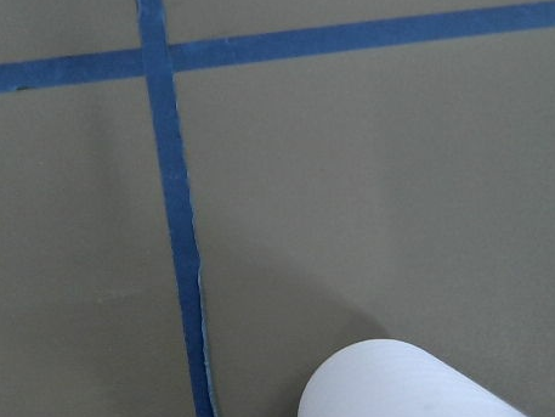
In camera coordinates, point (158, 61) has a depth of 8.2 inches.
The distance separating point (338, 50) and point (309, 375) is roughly 4.9 inches.
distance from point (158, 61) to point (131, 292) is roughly 3.4 inches
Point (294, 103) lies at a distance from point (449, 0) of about 2.9 inches.
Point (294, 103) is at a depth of 8.5 inches.
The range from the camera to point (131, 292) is 8.3 inches.
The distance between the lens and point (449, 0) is 8.7 inches.
